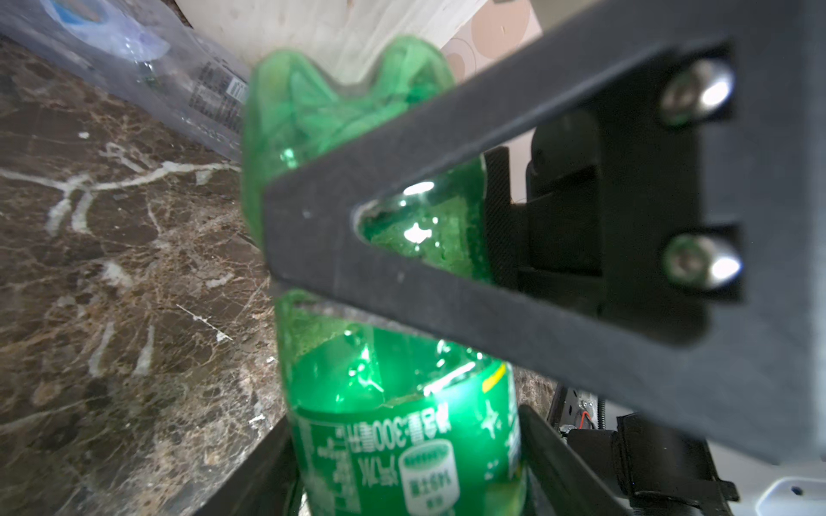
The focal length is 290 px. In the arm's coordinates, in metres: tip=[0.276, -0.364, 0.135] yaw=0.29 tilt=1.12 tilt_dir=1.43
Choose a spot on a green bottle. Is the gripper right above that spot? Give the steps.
Green bottle: pixel (434, 413)
Going straight down, the gripper lands at: (407, 424)
Error right in the picture ≈ -0.020 m, ignoring height (the point only appears right of the landing spot because of the viewpoint)
Error up in the picture ≈ 0.002 m
Picture right, in the arm's axes = (cos(yaw), sin(yaw)) = (cos(0.29), sin(0.29)) = (0.958, 0.286)
Picture up, in the arm's axes = (-sin(yaw), cos(yaw)) = (-0.286, 0.958)
Move = error right · picture right + error up · picture up = -0.020 · (0.958, 0.286) + 0.002 · (-0.286, 0.958) = (-0.020, -0.004) m
Target = tip + move = (0.276, -0.364) + (-0.020, -0.004) = (0.256, -0.368) m
Length of the move = √((-0.020)² + (-0.004)²) = 0.02040 m
Lined up (within 0.02 m)? 0.02040 ≥ 0.02, so no
